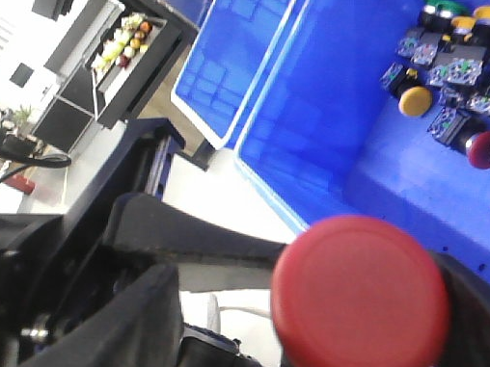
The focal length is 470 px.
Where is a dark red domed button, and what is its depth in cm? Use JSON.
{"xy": [359, 301], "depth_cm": 9.6}
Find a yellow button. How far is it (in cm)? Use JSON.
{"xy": [415, 102], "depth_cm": 54.1}
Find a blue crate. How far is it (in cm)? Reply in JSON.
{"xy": [327, 146], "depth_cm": 60.1}
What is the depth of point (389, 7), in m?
0.577
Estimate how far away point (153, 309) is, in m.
0.096
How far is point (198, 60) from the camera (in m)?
0.949
